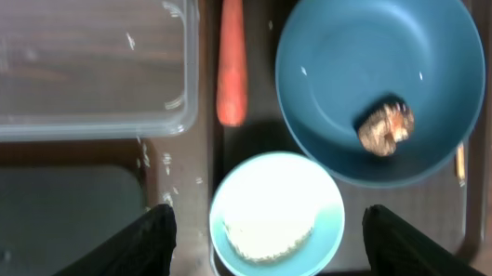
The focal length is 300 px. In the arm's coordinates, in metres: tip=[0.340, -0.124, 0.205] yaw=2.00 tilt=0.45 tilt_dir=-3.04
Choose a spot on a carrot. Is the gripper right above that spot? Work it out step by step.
Carrot: pixel (231, 98)
Where the gripper would land: (238, 140)
Offset right in the image ≈ -0.008 m
Offset up in the image ≈ 0.041 m
Image right, in the arm's axes = (cos(yaw), sin(yaw)) = (cos(2.00), sin(2.00)) = (-0.416, 0.909)
Image up, in the arm's axes = (-sin(yaw), cos(yaw)) = (-0.909, -0.416)
Move = offset right × image right + offset up × image up = -0.008 × (-0.416, 0.909) + 0.041 × (-0.909, -0.416) = (-0.034, -0.024) m
Goal = tip + move = (0.340, -0.124) + (-0.034, -0.024) = (0.306, -0.148) m
Length of the move = √((-0.034)² + (-0.024)²) = 0.042 m
Lined up (within 0.02 m)? 0.042 ≥ 0.02, so no
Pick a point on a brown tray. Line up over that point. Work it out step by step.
Brown tray: pixel (440, 206)
Where the gripper would land: (238, 140)
Offset right in the image ≈ 0.226 m
Offset up in the image ≈ -0.075 m
Image right, in the arm's axes = (cos(yaw), sin(yaw)) = (cos(2.00), sin(2.00)) = (-0.416, 0.909)
Image up, in the arm's axes = (-sin(yaw), cos(yaw)) = (-0.909, -0.416)
Move = offset right × image right + offset up × image up = 0.226 × (-0.416, 0.909) + (-0.075) × (-0.909, -0.416) = (-0.026, 0.237) m
Goal = tip + move = (0.340, -0.124) + (-0.026, 0.237) = (0.314, 0.113) m
Length of the move = √((-0.026)² + 0.237²) = 0.238 m
Lined up to begin with (within 0.02 m)? 0.238 ≥ 0.02, so no
